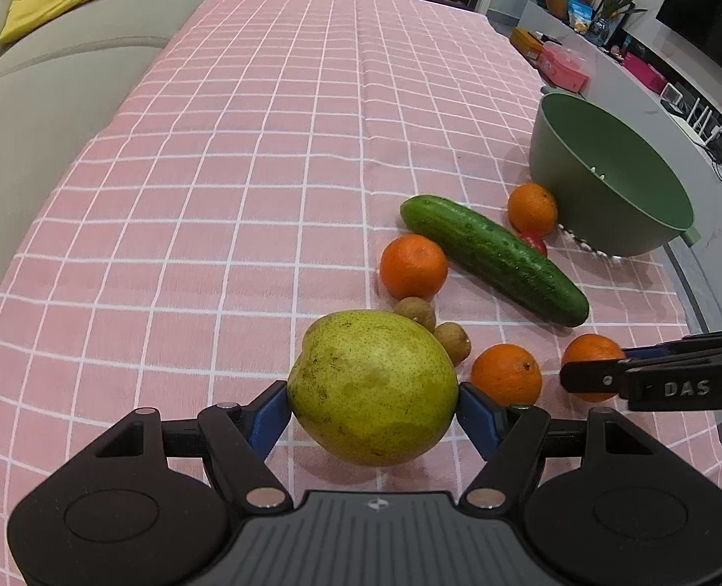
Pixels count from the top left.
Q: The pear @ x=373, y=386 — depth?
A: About 11.9 cm.
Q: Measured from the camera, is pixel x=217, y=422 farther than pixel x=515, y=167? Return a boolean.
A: False
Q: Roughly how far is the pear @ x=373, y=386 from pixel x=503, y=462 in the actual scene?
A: About 5.5 cm.
